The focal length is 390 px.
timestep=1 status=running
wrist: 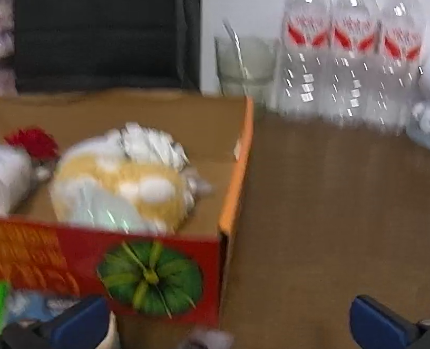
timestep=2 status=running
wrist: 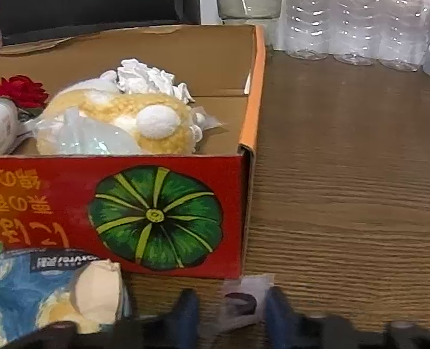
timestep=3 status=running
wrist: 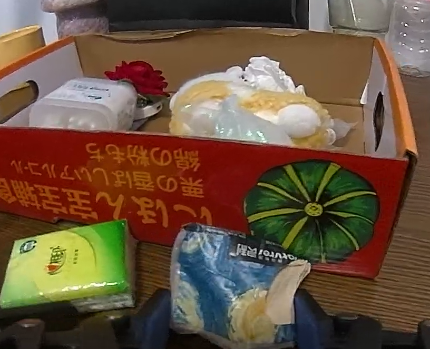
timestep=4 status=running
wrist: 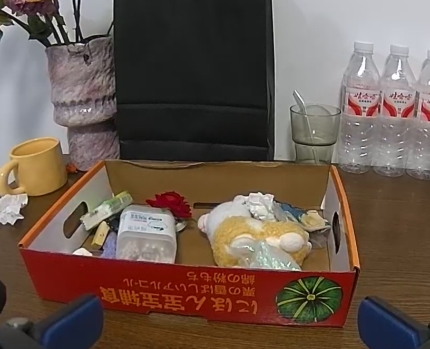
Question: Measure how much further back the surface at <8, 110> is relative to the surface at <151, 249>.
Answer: 0.435 meters

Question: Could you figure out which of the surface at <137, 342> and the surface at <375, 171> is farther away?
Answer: the surface at <375, 171>

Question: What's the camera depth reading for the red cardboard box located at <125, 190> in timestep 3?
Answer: 0.193 meters

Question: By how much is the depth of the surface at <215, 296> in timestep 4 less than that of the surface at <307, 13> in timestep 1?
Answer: 0.124 meters

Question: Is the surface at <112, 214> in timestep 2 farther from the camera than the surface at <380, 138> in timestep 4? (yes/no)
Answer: no

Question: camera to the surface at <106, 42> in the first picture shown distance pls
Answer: 0.470 meters

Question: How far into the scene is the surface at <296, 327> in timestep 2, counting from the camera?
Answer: 0.093 meters

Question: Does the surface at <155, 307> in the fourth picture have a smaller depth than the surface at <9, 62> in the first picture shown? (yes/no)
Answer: yes

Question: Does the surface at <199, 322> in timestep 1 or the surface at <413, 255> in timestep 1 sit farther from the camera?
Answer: the surface at <413, 255> in timestep 1

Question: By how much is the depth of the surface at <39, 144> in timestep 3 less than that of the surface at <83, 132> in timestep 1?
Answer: 0.227 meters

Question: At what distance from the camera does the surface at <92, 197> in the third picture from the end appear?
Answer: 0.161 meters

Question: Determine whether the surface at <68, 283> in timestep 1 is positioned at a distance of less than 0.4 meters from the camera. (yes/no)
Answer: yes

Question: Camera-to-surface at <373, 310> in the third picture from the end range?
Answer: 0.164 meters

